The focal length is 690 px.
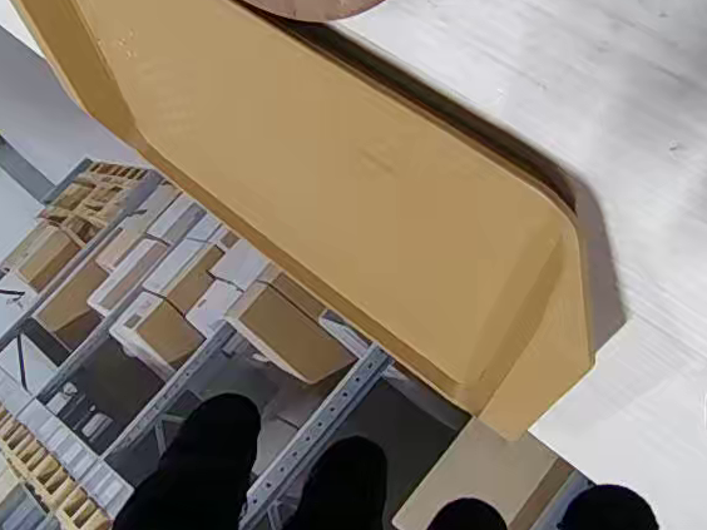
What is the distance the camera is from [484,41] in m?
0.217

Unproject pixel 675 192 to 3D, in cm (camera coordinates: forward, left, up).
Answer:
(21.0, -9.7, 2.2)

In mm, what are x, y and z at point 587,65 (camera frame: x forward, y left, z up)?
(196, -67, 57)

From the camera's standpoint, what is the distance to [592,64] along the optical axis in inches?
7.67

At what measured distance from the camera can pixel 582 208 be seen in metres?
0.246

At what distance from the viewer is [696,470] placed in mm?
332

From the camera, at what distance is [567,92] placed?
209 mm

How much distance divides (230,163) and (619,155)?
0.846 ft

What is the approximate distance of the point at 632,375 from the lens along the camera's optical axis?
30.7 centimetres

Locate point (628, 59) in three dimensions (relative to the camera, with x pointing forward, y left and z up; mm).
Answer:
(186, -74, 56)

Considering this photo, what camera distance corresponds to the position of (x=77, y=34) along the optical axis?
0.409 metres

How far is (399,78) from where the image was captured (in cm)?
25.7

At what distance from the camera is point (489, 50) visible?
0.218 metres
